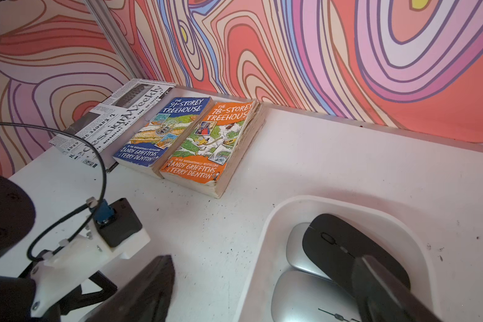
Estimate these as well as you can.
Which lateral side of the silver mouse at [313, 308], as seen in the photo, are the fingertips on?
left

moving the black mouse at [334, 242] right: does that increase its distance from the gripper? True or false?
True

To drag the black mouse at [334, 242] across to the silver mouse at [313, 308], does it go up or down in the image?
down

